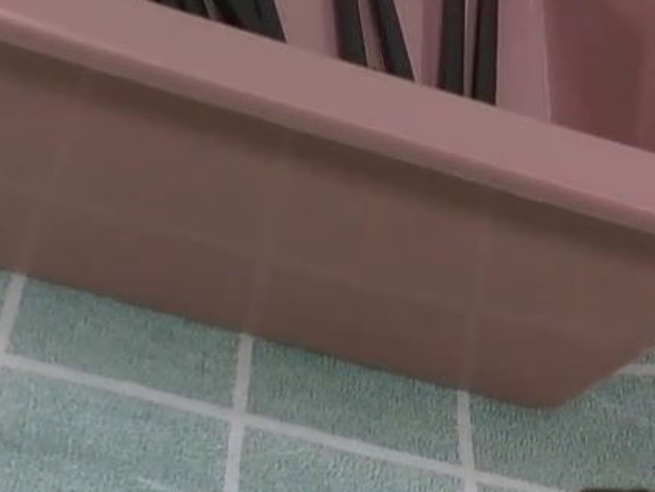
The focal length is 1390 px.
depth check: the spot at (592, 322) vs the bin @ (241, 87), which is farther My answer is the spot at (592, 322).
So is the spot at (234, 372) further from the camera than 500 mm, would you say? no
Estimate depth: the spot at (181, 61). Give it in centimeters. 19.8 cm from the camera.
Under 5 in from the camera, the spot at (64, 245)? no
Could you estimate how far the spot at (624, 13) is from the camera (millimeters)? 365 mm, roughly.
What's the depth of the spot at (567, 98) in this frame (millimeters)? 374 mm.
